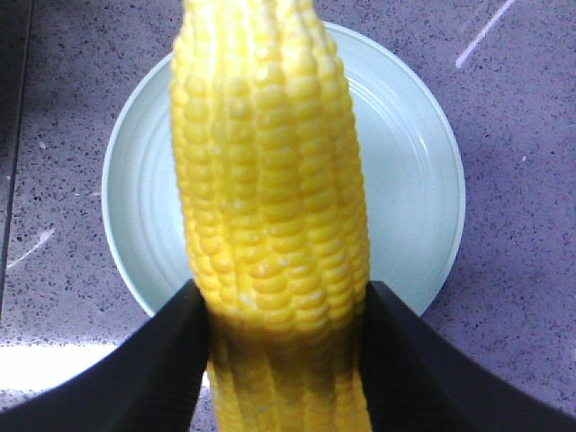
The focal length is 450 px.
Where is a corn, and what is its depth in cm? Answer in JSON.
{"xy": [271, 182], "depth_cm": 9.1}
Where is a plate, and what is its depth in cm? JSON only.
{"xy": [410, 157], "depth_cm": 26.4}
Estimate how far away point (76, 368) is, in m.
0.25
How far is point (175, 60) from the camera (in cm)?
9.4
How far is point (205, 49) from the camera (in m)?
0.09
